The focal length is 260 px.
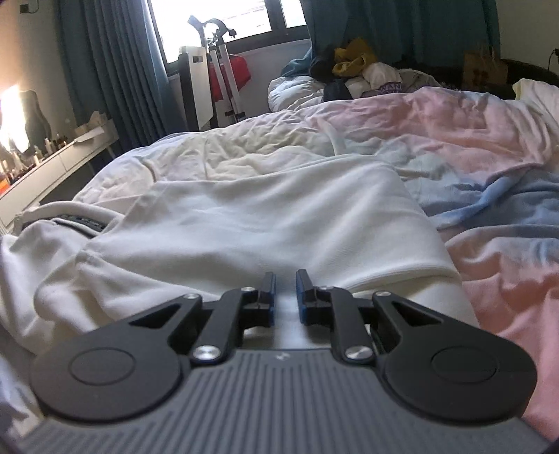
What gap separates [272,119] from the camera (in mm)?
545

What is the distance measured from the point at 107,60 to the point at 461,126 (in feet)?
6.668

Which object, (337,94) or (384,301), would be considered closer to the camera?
(384,301)

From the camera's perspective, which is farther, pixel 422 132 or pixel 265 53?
pixel 265 53

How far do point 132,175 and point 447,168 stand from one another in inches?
22.44

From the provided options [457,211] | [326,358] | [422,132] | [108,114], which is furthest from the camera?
[108,114]

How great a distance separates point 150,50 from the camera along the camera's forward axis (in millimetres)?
1253

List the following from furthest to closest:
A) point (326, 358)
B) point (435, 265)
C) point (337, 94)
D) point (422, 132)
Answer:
point (337, 94)
point (422, 132)
point (435, 265)
point (326, 358)

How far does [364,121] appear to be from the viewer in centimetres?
44.6

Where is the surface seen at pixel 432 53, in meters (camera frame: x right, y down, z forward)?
(0.912, -1.027, 1.199)

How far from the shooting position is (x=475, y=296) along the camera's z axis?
0.160 meters

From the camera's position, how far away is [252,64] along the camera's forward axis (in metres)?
1.389

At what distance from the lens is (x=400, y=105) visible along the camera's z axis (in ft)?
1.542

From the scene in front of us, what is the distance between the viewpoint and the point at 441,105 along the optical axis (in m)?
0.435

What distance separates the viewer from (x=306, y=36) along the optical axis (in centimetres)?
135.7

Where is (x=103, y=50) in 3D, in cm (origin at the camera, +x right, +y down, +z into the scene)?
(-128.8, -118.2, 120.6)

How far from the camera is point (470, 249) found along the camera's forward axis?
0.194 metres

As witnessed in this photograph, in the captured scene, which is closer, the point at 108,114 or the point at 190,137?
the point at 190,137

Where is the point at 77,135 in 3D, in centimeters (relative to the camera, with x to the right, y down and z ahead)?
(-138.9, -55.2, 125.6)

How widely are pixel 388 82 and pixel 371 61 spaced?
0.512 ft

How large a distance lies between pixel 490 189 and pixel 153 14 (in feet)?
6.747

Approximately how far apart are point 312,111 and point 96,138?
1499mm

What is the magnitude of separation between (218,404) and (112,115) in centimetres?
206.2
